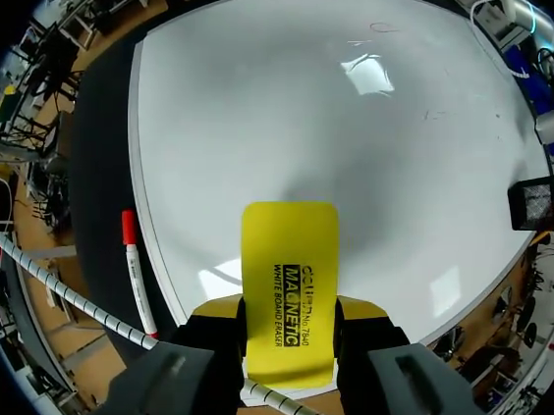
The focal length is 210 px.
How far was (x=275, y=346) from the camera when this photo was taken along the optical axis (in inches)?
3.32

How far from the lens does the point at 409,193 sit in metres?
0.177

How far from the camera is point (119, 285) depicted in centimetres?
18.8

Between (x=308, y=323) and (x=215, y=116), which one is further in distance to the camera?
(x=215, y=116)

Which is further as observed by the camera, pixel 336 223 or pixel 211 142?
pixel 211 142

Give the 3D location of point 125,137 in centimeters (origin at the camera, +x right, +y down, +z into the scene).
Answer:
(-19.0, -8.6, 19.6)

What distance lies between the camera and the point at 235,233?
7.16 inches

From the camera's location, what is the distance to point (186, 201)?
186mm

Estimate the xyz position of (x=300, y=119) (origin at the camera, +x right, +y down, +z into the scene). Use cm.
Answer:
(2.1, -8.5, 18.6)

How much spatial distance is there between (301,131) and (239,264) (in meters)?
0.135

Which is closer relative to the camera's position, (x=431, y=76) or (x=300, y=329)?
(x=300, y=329)

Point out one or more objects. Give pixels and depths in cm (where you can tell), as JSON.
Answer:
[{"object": "cup", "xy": [532, 205]}, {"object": "marker", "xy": [133, 268], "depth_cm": 18.1}, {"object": "eraser", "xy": [291, 283], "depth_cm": 8.9}]

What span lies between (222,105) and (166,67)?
4.85 inches

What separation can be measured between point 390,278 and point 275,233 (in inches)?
5.87

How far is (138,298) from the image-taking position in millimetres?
177

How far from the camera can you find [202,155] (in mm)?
188

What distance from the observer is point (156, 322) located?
0.185 meters

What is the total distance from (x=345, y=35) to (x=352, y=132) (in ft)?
0.510
